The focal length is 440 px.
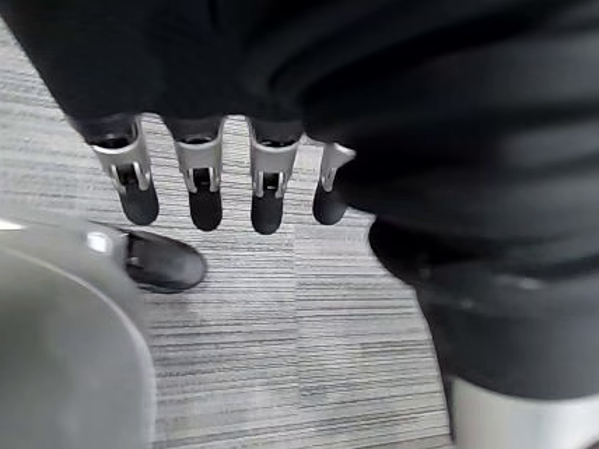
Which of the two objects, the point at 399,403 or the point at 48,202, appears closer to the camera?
the point at 48,202

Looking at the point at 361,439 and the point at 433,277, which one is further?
the point at 361,439

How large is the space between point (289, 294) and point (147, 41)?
61.6cm

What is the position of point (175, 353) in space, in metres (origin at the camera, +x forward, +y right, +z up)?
(0.582, -0.173, -0.179)

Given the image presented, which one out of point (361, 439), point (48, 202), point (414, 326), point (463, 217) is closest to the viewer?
point (463, 217)

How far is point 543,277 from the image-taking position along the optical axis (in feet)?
0.213

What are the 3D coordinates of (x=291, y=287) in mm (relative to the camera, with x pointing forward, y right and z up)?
(678, -12, -99)

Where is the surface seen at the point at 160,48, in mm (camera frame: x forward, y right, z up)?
(76, -23, 29)

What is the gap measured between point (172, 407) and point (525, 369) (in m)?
0.583

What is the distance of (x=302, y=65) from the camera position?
0.220 feet

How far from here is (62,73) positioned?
0.276 ft

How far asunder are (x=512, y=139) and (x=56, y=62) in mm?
76

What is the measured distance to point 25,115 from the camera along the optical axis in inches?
21.75

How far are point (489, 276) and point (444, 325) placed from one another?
0.017 metres

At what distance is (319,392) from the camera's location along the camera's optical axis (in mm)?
669

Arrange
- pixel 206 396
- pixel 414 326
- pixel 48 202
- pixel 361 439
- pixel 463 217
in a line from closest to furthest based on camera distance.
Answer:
pixel 463 217 < pixel 48 202 < pixel 206 396 < pixel 361 439 < pixel 414 326

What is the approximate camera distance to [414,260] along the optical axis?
7.3cm

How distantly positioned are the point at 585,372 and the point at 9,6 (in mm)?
108

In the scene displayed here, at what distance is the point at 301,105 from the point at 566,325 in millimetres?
54

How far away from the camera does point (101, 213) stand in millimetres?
572

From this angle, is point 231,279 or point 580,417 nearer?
point 580,417

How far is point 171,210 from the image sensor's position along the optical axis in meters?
0.614

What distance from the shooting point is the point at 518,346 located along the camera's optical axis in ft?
0.239
